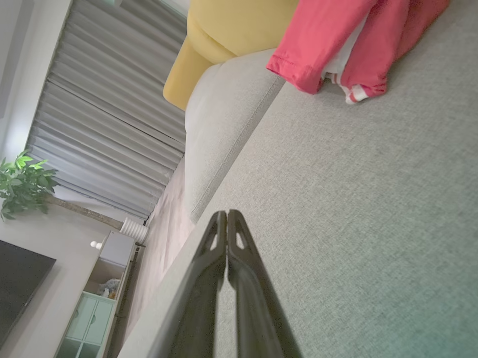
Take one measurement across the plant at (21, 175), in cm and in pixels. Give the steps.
Actual size ≈ 69.2 cm
Edges: (18, 155), (28, 211)
Size in pixels = √((28 - 18)² + (211 - 155)²) = 57 px
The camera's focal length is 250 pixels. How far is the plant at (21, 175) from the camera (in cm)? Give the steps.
Distance from the camera = focal length · actual size / size in pixels = 250 · 69.2 / 57 = 303.5 cm
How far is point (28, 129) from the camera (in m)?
3.272
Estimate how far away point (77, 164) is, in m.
3.643
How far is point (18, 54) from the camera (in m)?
2.791
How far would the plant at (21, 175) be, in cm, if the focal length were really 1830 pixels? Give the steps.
Distance from the camera = focal length · actual size / size in pixels = 1830 · 69.2 / 57 = 2221.7 cm
